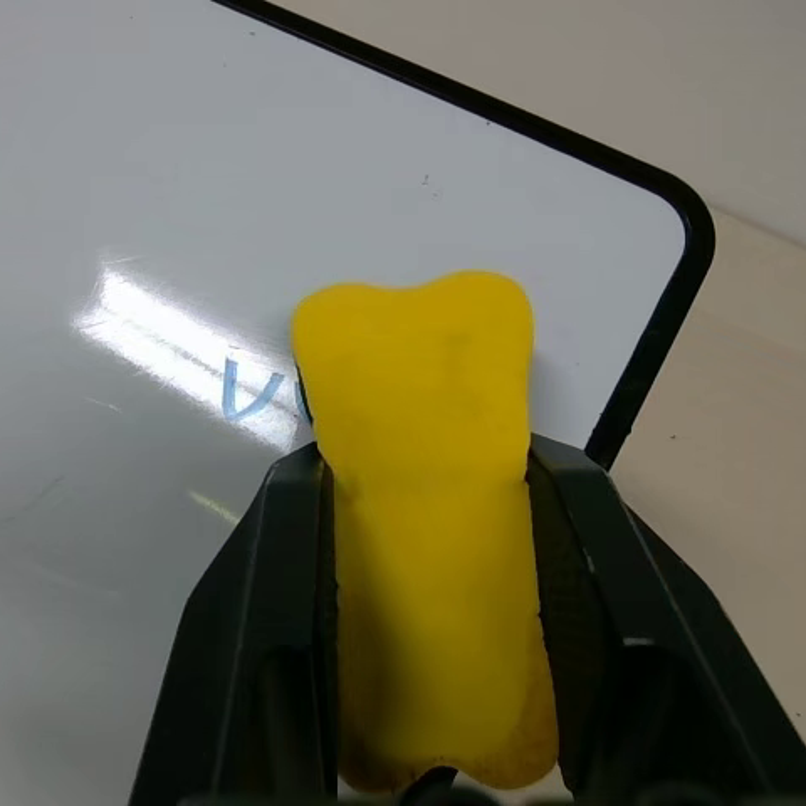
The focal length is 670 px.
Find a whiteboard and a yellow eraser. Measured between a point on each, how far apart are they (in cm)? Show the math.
Whiteboard: pixel (64, 487), depth ≈ 11.4 cm
Yellow eraser: pixel (415, 373), depth ≈ 9.5 cm
Difference in the image plane ≈ 6.1 cm
Depth difference = 11.4 − 9.5 = 1.9 cm
Straight-line distance = √(difference in the image plane² + depth difference²) = √(6.1² + 1.9²) = 6.4 cm
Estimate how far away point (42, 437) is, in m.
0.116
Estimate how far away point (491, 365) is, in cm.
9.5
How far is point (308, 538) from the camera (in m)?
0.073
